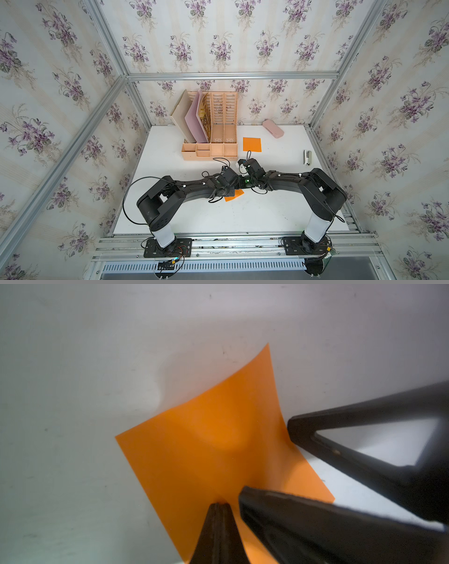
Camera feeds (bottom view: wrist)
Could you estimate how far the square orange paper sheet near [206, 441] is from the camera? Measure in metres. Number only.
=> 0.092
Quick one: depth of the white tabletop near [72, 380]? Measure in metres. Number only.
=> 0.078
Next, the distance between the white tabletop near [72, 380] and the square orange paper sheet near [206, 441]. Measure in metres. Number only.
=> 0.073
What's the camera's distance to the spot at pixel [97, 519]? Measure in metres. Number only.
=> 0.084
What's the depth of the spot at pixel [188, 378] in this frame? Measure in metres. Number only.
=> 0.089
